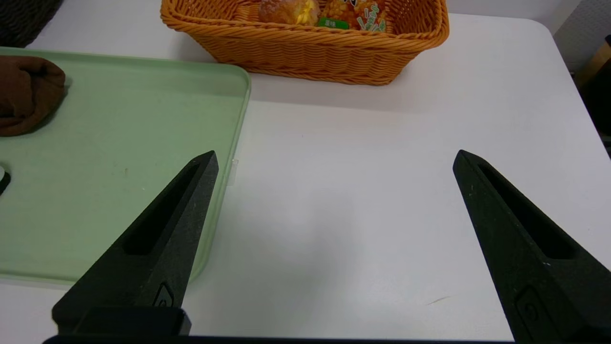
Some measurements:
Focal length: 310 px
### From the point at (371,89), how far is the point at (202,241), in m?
Best guess: 0.259 metres.

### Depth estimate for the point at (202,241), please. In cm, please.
It's about 27.8 centimetres away.

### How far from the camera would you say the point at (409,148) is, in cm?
33.6 centimetres from the camera.

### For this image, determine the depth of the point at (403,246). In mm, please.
I'd estimate 280 millimetres.

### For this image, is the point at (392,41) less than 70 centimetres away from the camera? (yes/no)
yes

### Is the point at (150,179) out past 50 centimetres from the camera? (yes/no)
no

